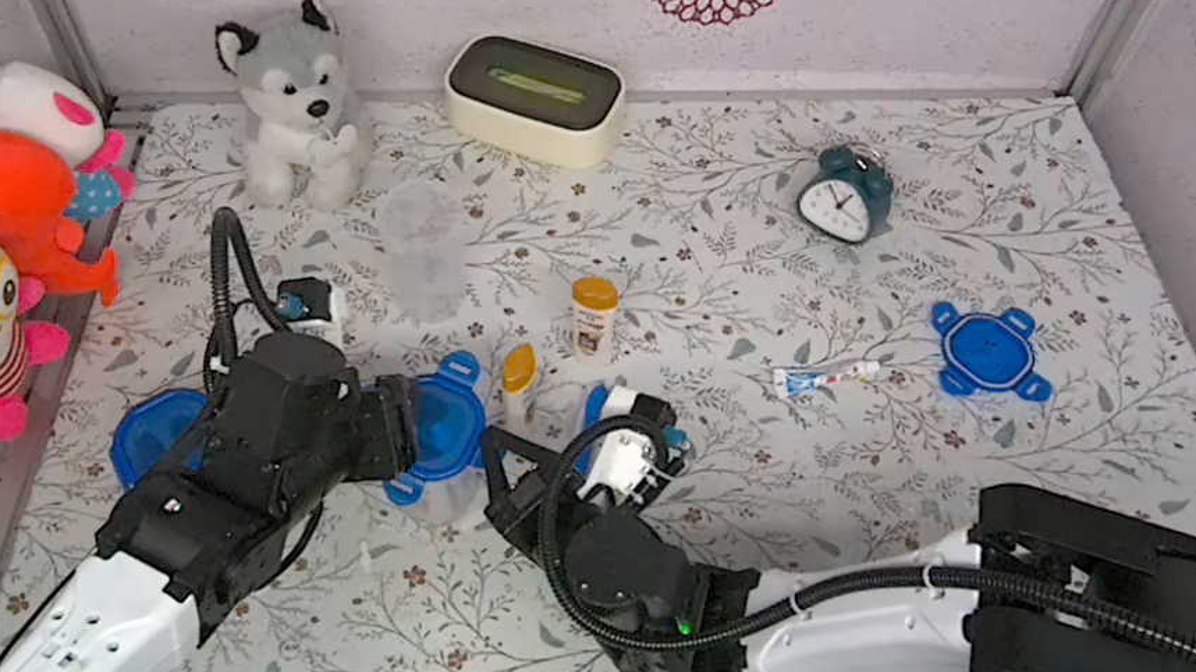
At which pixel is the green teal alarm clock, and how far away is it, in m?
(847, 201), 1.077 m
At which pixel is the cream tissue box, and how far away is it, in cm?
(557, 106), 115.1 cm
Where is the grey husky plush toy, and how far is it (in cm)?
(309, 137), 104.9 cm
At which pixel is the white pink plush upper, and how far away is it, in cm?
(13, 96), 96.3 cm
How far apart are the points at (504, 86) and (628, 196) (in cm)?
18.8
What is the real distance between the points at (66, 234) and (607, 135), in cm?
55.6
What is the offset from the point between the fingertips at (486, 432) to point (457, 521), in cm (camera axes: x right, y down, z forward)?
-3.1, 10.1, 10.3
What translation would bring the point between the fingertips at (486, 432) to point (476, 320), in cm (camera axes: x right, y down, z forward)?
-2.3, -5.8, 24.1
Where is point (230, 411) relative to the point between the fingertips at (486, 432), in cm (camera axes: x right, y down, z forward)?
-13.8, -5.8, -20.3
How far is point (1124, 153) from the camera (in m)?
1.201
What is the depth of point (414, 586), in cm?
87.6
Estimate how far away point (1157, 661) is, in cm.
45.4
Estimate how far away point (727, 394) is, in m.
0.989
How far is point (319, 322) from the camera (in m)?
0.717
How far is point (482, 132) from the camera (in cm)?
117.5
